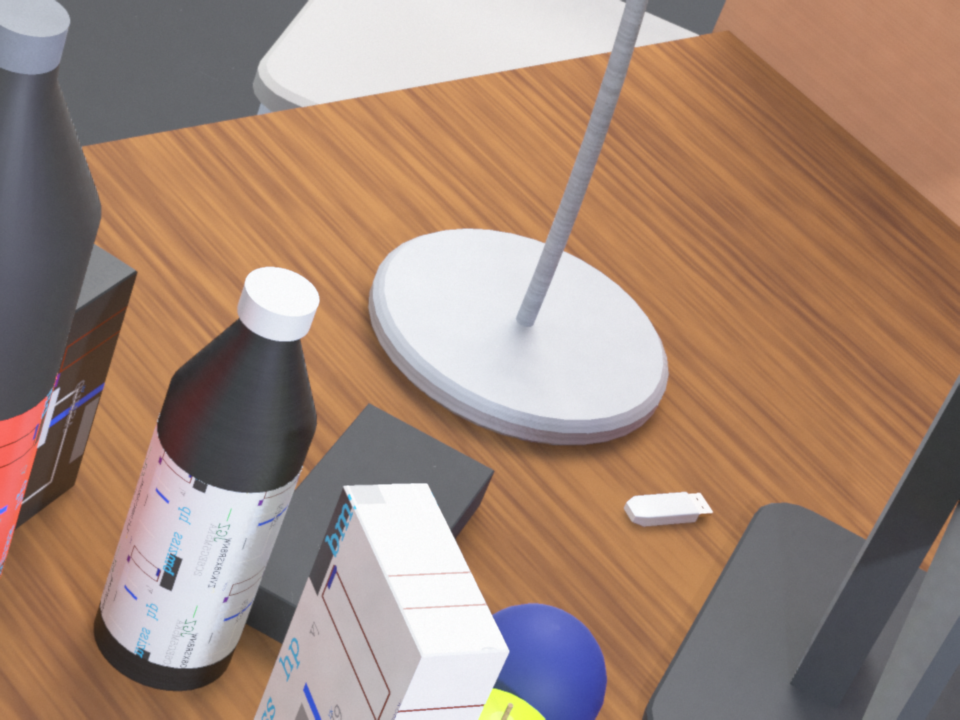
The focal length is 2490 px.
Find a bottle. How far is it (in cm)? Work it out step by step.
Location: (212, 493)
Edge pixels: (147, 455), (289, 502)
Apparent size = sqrt((289 - 147)^2 + (502 - 455)^2) = 150 px
Real size ≈ 6.2 cm
Depth = focal length * real size / apparent size = 2490 * 6.2 / 150 = 102.9 cm
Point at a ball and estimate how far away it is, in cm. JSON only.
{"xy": [551, 662], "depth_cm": 107.4}
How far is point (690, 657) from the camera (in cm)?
118.6
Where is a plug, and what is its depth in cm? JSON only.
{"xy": [666, 509], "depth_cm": 127.3}
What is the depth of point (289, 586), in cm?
111.4
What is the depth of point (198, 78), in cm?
298.8
